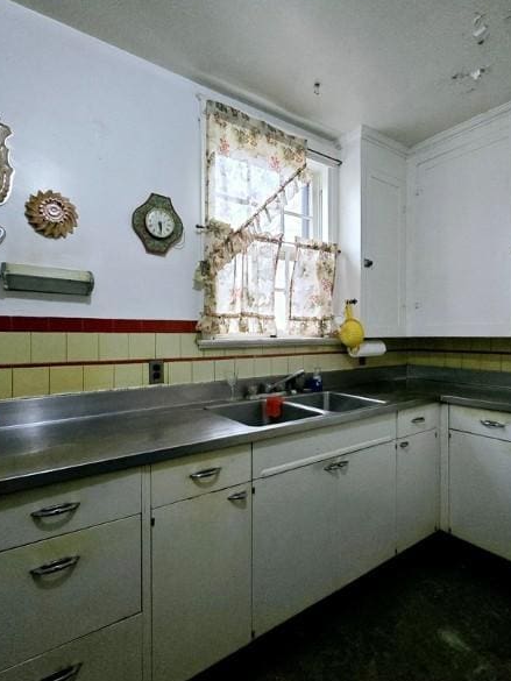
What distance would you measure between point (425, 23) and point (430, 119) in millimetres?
776

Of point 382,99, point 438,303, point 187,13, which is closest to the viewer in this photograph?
point 187,13

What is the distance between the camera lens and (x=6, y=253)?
133 cm

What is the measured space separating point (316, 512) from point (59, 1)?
227cm

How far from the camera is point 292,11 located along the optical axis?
131 centimetres

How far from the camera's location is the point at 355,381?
237 centimetres

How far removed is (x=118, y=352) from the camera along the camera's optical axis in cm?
155

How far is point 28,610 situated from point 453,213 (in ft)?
8.91

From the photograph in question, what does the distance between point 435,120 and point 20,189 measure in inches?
89.7

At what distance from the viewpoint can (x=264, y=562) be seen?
4.24 feet

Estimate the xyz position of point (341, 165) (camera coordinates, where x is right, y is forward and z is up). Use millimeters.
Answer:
(585, 2257, 1177)

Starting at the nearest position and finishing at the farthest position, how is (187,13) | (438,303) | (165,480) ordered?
(165,480) < (187,13) < (438,303)

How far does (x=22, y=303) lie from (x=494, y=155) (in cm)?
258

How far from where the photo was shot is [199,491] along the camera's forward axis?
1147mm

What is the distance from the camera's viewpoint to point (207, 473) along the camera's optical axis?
1157 millimetres

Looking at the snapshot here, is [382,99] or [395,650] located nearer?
[395,650]

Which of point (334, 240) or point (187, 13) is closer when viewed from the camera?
point (187, 13)

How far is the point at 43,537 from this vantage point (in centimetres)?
91

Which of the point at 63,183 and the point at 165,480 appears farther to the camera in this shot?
the point at 63,183

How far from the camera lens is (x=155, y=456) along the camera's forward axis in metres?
1.04

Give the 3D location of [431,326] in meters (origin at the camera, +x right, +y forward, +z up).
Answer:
(1.21, 2.29, 0.10)

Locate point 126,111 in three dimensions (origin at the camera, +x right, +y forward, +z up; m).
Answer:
(-0.59, 1.57, 1.05)

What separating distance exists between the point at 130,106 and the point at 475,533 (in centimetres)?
277
